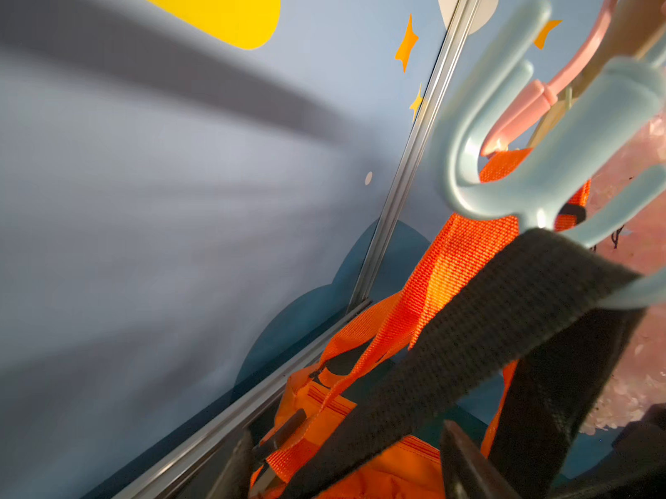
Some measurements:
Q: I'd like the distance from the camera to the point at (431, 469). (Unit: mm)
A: Roughly 303mm.
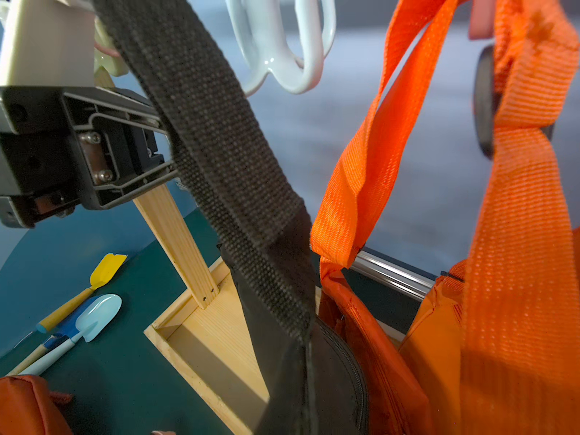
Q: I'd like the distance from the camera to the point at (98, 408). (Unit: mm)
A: Roughly 441mm.
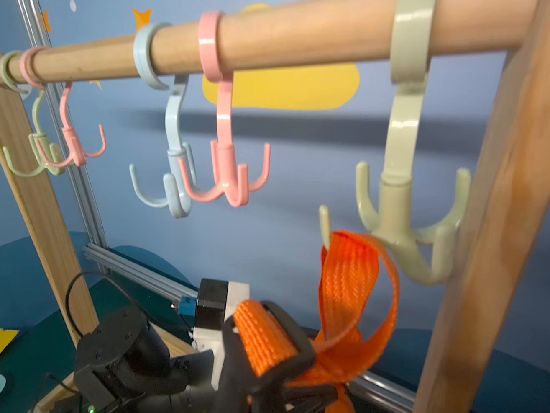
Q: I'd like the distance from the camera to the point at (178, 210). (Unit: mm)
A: Roughly 209mm.
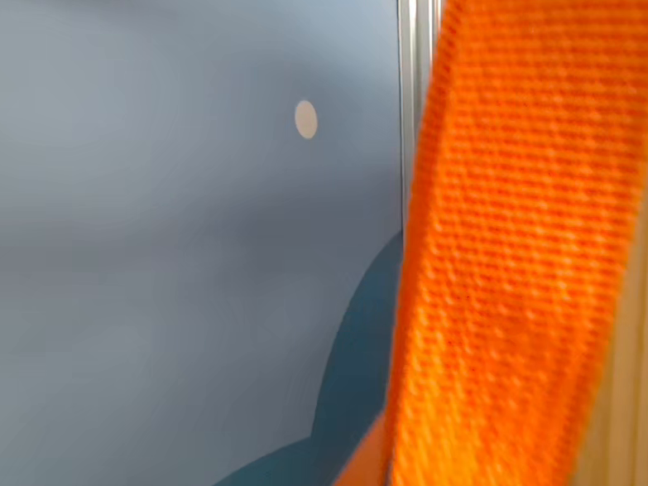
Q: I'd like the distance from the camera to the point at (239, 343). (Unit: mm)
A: Roughly 343mm.
